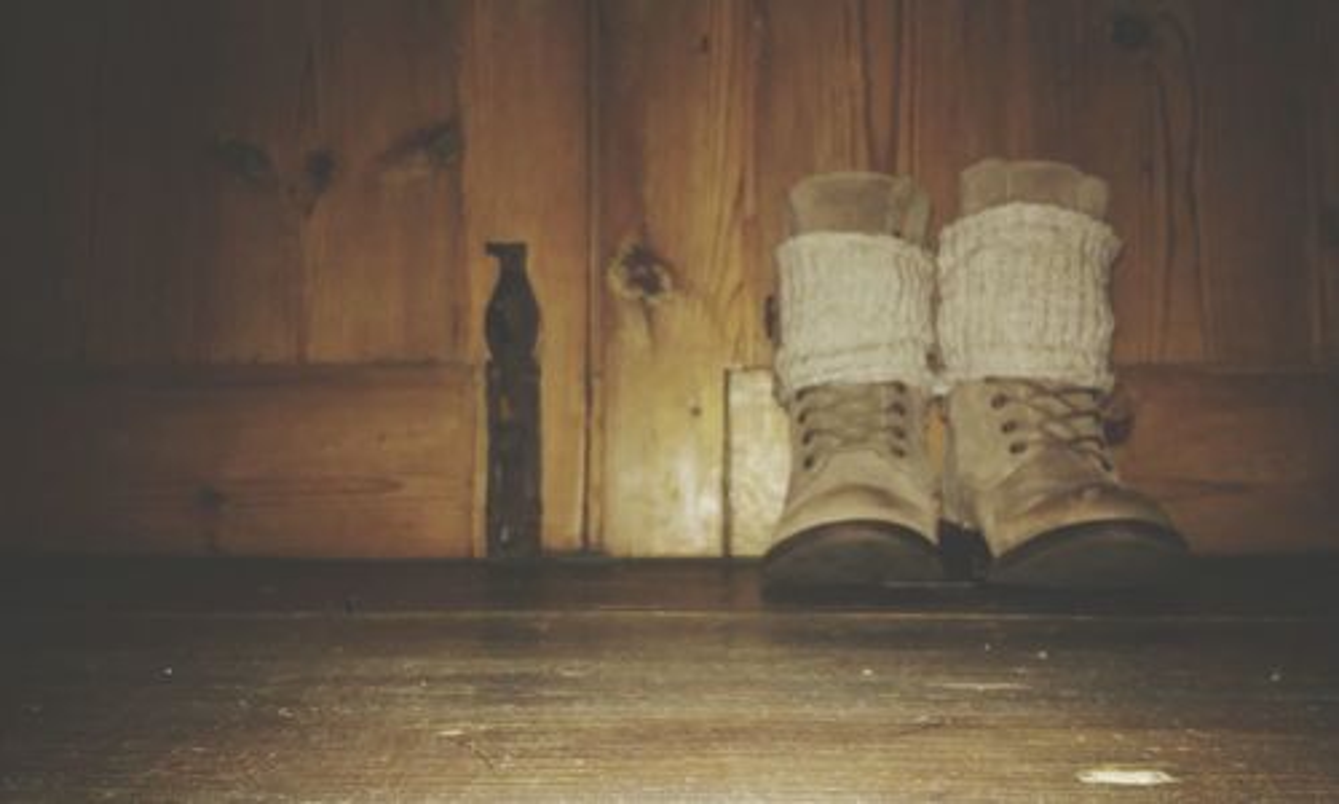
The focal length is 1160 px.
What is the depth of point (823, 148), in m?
0.780
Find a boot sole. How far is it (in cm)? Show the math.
Location: (1093, 558)
Endpoints: (989, 569), (1185, 550)
Size in the image = √((1185 − 989)² + (569 − 550)²) = 197 px
Real size ≈ 9.9 cm
Distance from the camera = focal length × real size / size in the image = 1160 × 9.9 / 197 = 58.3 cm
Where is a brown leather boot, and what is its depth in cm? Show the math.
Location: (1040, 387)
Endpoints: (1002, 162), (1067, 585)
Size in the image = √((1067 − 1002)² + (585 − 162)²) = 428 px
Real size ≈ 24.0 cm
Distance from the camera = focal length × real size / size in the image = 1160 × 24.0 / 428 = 65.0 cm
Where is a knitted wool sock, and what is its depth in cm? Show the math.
Location: (1027, 296)
Endpoints: (986, 210), (1067, 381)
Size in the image = √((1067 − 986)² + (381 − 210)²) = 189 px
Real size ≈ 10.7 cm
Distance from the camera = focal length × real size / size in the image = 1160 × 10.7 / 189 = 65.7 cm
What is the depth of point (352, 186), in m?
0.789
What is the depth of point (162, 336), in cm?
78.4
